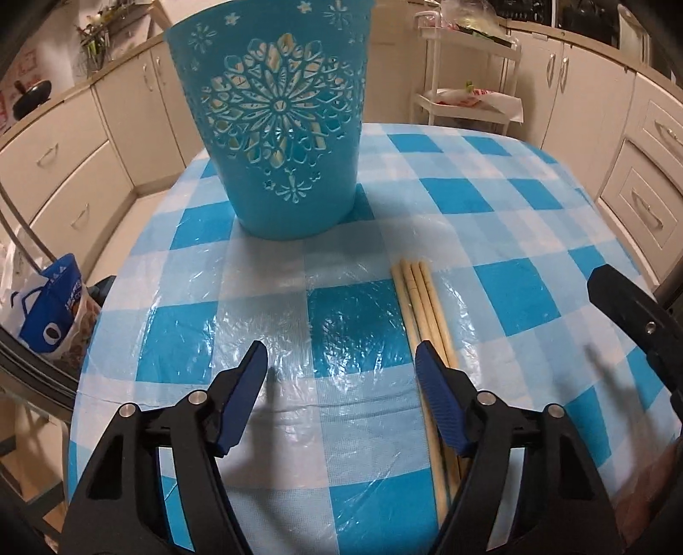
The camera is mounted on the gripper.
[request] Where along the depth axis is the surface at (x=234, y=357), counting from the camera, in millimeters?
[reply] 133 millimeters
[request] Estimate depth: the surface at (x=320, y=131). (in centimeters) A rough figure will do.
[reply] 13 centimeters
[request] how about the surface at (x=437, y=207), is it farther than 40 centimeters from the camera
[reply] Nope
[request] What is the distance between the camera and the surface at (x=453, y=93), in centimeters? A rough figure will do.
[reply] 67 centimeters
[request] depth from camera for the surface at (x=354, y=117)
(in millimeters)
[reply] 136 millimeters
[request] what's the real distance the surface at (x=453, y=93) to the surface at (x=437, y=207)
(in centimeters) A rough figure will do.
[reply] 79 centimeters
